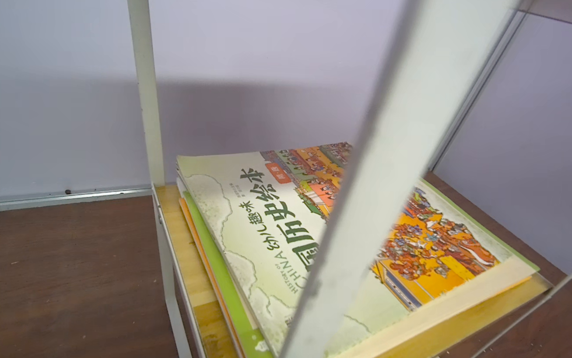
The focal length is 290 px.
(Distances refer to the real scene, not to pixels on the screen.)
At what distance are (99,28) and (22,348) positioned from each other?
0.344 m

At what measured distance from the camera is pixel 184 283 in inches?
6.69

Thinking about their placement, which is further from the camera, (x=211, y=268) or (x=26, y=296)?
(x=26, y=296)

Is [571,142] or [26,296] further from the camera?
[571,142]

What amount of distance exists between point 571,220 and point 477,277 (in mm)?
534

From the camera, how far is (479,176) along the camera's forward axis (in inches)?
27.78

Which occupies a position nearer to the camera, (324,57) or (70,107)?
(70,107)

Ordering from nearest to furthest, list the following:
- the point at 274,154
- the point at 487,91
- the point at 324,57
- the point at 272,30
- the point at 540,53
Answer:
1. the point at 274,154
2. the point at 272,30
3. the point at 324,57
4. the point at 540,53
5. the point at 487,91

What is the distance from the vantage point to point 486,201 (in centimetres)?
69.3

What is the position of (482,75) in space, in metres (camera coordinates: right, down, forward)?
(0.433, -0.213, 0.701)

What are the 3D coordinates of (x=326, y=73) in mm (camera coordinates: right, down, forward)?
(71, -176, 554)

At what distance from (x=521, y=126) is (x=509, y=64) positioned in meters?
0.126

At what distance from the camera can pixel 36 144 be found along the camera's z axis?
1.278 feet

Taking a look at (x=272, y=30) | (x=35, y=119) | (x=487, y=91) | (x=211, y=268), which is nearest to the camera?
(x=211, y=268)

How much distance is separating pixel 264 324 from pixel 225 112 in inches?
15.71

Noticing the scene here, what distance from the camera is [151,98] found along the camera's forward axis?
8.13 inches

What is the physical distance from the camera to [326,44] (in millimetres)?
523

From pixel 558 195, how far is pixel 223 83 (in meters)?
0.648

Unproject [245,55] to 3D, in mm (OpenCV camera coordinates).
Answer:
(-65, -177, 465)

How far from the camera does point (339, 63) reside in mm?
555

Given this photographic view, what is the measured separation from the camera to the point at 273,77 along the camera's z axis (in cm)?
50.7

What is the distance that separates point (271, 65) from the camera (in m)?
0.493

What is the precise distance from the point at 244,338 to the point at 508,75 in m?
0.757
